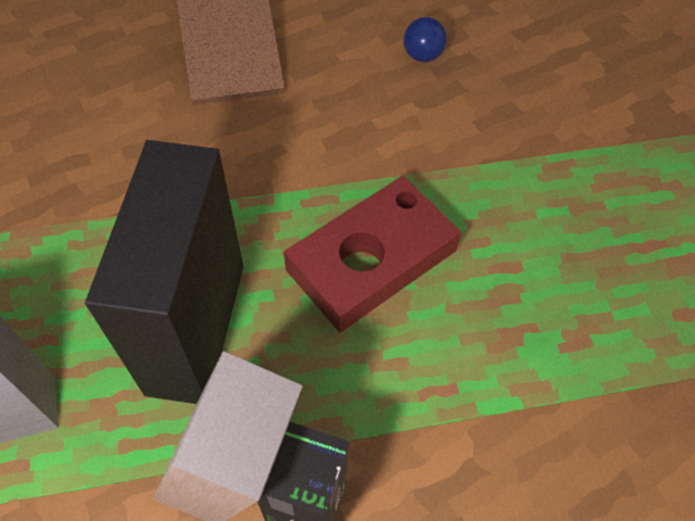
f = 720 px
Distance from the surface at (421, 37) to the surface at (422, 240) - 8 in
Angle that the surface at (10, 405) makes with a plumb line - 0°
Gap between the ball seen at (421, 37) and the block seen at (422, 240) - 6 in
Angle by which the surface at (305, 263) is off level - 0°
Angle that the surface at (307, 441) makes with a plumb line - 90°
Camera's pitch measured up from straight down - 31°
